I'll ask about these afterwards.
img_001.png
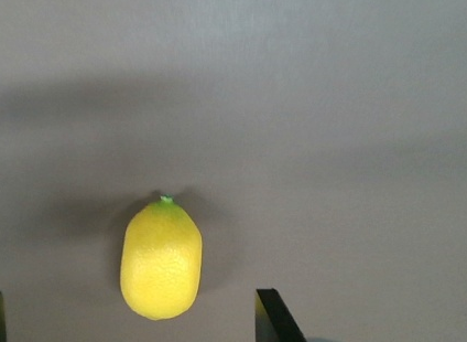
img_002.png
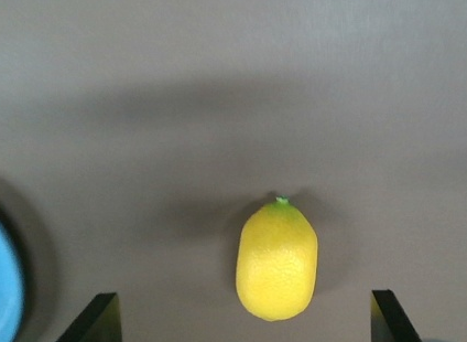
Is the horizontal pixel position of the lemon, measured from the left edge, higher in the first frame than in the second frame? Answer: No.
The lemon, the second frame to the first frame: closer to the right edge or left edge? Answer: Left edge.
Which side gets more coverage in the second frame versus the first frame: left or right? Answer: Left.
